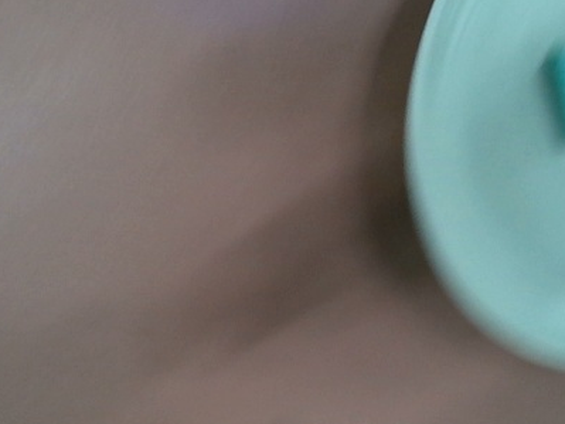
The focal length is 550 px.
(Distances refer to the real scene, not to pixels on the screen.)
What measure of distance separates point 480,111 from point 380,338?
10.0 cm

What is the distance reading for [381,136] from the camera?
8.19 inches

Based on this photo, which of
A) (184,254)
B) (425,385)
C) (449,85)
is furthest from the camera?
(425,385)

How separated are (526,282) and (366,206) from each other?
7.2 cm

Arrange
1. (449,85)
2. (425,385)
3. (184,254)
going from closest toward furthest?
(449,85), (184,254), (425,385)

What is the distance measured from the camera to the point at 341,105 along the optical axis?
204mm

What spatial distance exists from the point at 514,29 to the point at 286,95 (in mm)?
83

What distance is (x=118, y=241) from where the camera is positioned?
0.692 ft

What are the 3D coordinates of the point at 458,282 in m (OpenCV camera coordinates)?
(0.064, 0.026, 0.195)

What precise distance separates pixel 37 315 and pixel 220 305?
0.235 feet

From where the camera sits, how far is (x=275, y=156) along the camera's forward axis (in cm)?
20.7

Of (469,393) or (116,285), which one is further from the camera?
(469,393)

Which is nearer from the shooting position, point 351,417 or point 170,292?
point 170,292

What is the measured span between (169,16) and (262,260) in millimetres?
93

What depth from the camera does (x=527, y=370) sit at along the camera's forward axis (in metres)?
0.24

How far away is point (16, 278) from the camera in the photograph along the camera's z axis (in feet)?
0.69

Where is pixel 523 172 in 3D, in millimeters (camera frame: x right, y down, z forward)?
(92, -15, 208)

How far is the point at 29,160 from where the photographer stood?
0.660 feet

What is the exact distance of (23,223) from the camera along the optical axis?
0.21 metres

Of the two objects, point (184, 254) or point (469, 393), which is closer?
point (184, 254)

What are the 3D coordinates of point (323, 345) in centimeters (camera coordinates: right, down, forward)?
(1.7, 5.7, 22.9)

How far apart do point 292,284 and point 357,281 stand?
0.088ft

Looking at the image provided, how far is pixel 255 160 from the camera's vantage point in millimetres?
207
